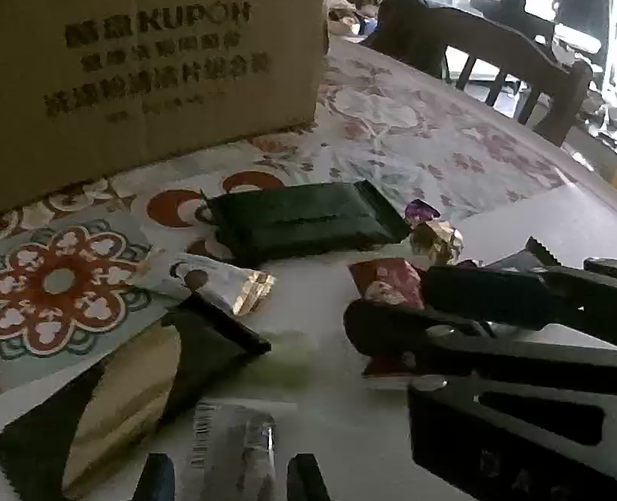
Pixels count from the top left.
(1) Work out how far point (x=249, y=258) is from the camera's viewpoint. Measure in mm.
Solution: 196 millimeters.
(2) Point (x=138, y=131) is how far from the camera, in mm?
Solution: 242 millimeters.
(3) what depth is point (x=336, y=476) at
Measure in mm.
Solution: 129 millimeters.
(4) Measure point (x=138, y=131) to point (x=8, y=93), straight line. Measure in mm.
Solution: 78 millimeters.
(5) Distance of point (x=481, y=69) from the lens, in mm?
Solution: 646 millimeters.
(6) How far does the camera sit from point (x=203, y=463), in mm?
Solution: 115 millimeters.
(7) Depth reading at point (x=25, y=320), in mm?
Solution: 160 millimeters.
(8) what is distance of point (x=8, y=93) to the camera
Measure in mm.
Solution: 180 millimeters.
